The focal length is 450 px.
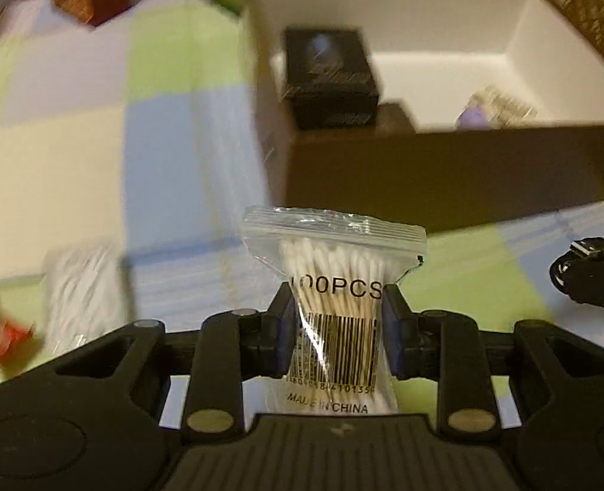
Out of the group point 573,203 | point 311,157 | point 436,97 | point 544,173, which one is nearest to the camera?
point 311,157

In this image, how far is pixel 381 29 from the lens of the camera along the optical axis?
1.428 feet

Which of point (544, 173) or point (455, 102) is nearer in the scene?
point (544, 173)

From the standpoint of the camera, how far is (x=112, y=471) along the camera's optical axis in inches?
2.05

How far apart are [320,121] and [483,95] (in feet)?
0.609

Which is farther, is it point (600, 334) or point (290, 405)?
point (600, 334)

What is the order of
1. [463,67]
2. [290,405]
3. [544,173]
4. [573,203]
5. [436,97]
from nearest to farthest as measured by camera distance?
[290,405] → [544,173] → [573,203] → [436,97] → [463,67]

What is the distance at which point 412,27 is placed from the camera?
1.445 ft

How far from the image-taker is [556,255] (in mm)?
344

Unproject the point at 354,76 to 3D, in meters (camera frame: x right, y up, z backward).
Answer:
(0.042, 0.138, -0.344)

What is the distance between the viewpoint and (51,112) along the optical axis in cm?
37.6

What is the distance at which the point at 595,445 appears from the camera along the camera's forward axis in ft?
0.164

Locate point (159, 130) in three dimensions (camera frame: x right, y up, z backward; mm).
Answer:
(-130, 100, -379)

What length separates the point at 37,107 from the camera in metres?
0.377

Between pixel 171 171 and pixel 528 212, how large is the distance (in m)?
0.308

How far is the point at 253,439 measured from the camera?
62mm

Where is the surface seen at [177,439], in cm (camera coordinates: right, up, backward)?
(-2.0, -3.1, -6.3)

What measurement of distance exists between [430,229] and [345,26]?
24.1 centimetres

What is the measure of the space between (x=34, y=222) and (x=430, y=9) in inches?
17.43

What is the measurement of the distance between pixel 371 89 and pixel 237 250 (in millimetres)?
163

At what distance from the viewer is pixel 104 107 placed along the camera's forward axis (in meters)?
0.386

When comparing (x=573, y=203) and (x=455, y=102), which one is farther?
(x=455, y=102)

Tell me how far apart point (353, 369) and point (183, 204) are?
0.237m
